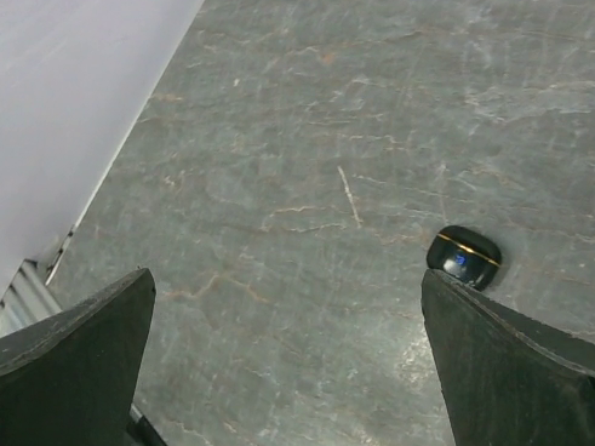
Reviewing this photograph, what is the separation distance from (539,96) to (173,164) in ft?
1.364

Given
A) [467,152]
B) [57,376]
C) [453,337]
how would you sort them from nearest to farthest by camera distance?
[57,376] → [453,337] → [467,152]

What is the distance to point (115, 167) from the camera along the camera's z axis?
665 mm

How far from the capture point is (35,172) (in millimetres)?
674

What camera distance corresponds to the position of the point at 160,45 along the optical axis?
72.3 centimetres

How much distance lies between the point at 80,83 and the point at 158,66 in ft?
0.367

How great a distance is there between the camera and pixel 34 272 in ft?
2.312

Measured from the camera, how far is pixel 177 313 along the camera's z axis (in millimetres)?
526

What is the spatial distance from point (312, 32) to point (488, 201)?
288 millimetres

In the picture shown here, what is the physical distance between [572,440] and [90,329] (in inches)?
3.62

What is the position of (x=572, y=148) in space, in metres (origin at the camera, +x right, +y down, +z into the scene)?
(0.210, -0.057, 0.360)

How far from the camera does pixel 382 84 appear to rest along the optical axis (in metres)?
0.467

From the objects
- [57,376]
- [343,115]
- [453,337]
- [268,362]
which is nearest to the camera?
[57,376]

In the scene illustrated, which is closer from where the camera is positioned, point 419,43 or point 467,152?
point 467,152

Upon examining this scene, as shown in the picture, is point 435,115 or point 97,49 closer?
point 435,115

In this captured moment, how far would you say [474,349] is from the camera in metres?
0.107

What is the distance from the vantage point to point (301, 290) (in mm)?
452

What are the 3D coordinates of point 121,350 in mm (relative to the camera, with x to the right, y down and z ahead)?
(-45, 33, 121)

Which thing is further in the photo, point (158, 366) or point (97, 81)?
point (97, 81)

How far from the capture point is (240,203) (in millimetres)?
522

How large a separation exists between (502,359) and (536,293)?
0.288 m

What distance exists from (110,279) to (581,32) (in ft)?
1.858

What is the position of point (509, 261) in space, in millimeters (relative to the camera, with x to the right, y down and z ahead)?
(162, 29, 362)
